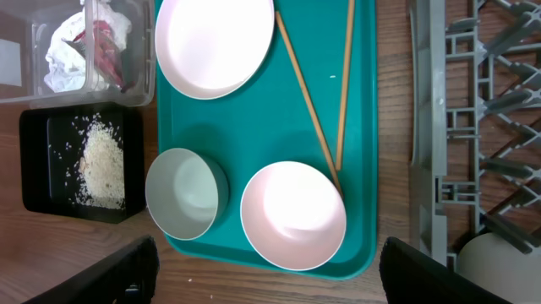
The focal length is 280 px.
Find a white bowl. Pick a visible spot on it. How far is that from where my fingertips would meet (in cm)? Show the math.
Where the fingertips would meet: at (267, 251), depth ~ 9.5 cm
White bowl: at (187, 190), depth ~ 40.5 cm
Ahead = object depth - fingertip depth = 40.5 - 9.5 = 31.0 cm
Right of the fingertips ~ -11.9 cm
Down from the fingertips ~ 2.4 cm
Distance = sqrt(ahead**2 + right**2 + down**2) = sqrt(31.0**2 + (-11.9)**2 + 2.4**2) = 33.3 cm
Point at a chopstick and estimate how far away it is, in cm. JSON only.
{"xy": [279, 17], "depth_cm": 33.7}
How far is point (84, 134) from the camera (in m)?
0.490
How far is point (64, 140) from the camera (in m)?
0.514
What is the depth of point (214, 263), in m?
0.400
